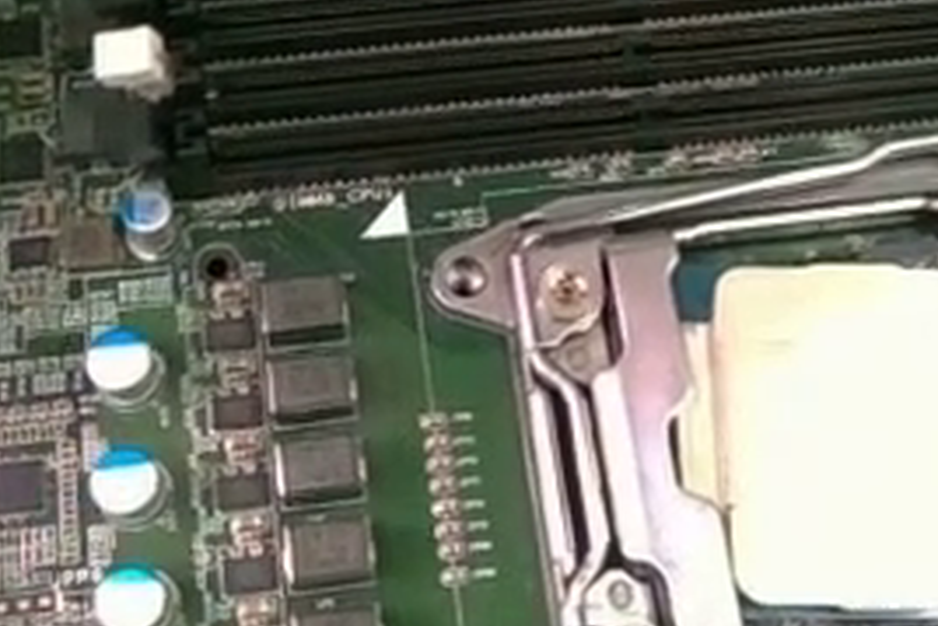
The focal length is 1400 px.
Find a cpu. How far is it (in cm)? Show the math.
Location: (883, 428)
Opposite edges: (868, 264), (868, 610)
Size in the image = 610 - 264 = 346 px
Real size ≈ 4.3 cm
Depth = focal length · real size / size in the image = 1400 · 4.3 / 346 = 17.4 cm
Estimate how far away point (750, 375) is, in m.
0.175
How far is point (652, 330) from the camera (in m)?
0.178
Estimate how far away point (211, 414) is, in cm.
17.6
